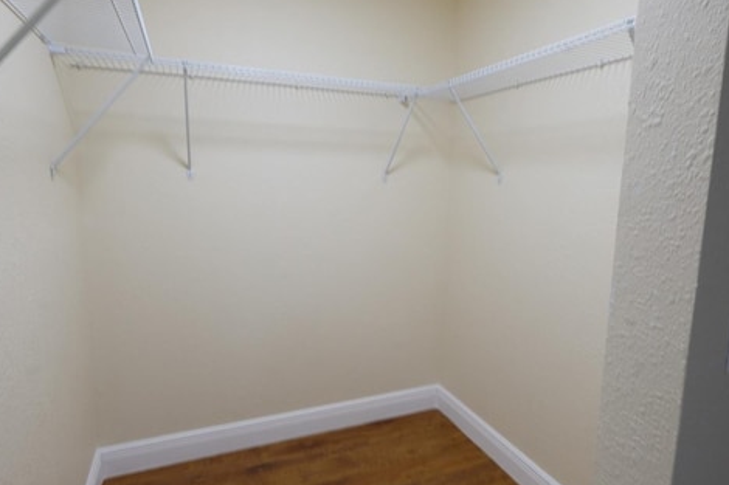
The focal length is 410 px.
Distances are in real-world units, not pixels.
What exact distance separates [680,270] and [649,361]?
0.46 ft

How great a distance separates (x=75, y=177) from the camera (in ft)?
5.29

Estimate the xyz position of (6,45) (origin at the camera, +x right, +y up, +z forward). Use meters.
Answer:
(-0.62, 0.34, 0.70)

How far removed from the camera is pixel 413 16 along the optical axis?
6.90 ft

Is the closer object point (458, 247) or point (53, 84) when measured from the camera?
point (53, 84)

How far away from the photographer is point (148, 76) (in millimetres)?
1685

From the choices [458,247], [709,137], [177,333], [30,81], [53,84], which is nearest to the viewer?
[709,137]

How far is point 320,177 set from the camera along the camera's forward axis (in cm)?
202

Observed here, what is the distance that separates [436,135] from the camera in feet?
7.33

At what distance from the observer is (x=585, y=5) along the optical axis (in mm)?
1500

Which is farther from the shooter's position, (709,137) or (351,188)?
(351,188)

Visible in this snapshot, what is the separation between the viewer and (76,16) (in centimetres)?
112

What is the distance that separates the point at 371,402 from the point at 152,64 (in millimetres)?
1934

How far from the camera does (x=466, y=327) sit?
2259mm

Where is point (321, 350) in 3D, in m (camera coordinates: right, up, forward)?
(-0.23, -0.57, 2.18)

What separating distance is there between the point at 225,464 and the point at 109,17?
1872 millimetres

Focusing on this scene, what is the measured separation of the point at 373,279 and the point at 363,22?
1300 millimetres

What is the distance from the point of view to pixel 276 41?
186cm

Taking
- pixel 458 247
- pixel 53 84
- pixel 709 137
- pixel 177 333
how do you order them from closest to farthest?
pixel 709 137
pixel 53 84
pixel 177 333
pixel 458 247

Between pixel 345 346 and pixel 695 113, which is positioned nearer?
pixel 695 113

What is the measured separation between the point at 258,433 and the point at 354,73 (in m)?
1.85

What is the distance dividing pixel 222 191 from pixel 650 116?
65.8 inches

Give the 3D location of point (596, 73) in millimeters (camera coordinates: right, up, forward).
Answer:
(829, 607, 1472)
